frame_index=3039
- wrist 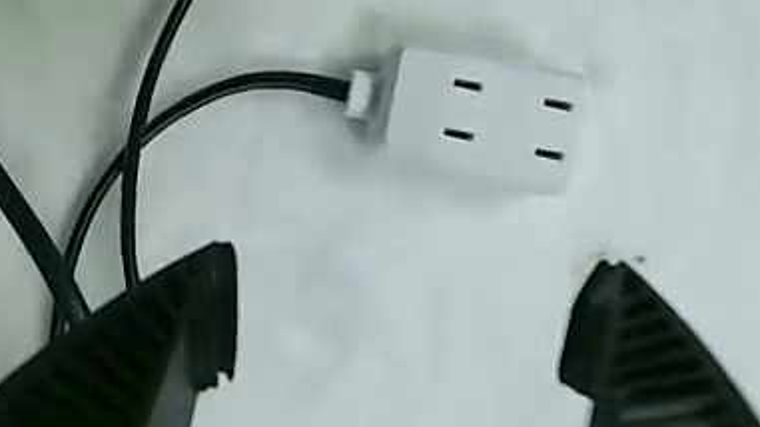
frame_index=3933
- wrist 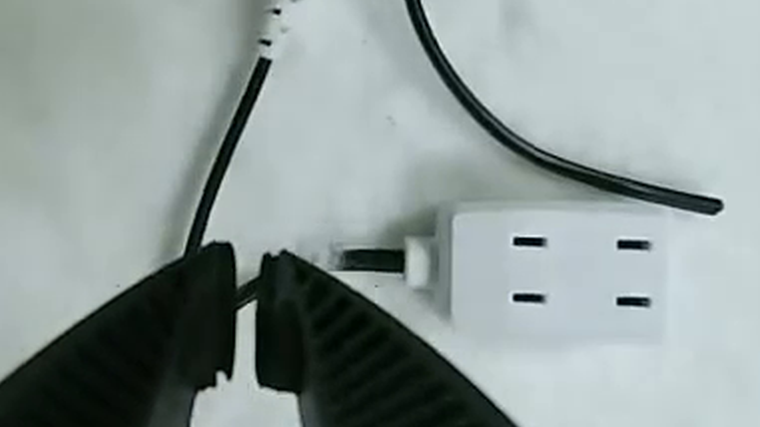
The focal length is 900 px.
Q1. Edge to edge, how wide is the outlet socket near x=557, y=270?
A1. 3.1 cm

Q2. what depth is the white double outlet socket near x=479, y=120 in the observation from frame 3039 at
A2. 20.7 cm

